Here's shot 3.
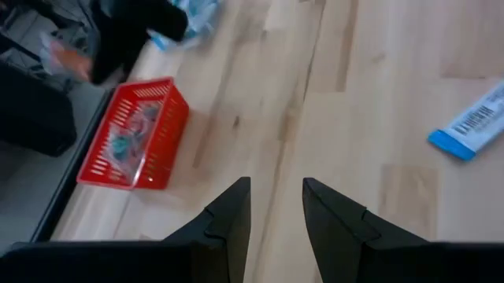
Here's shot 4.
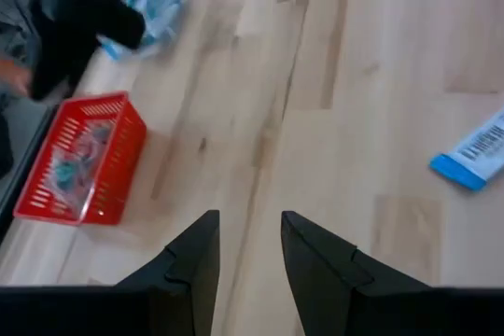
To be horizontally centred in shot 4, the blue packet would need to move left.
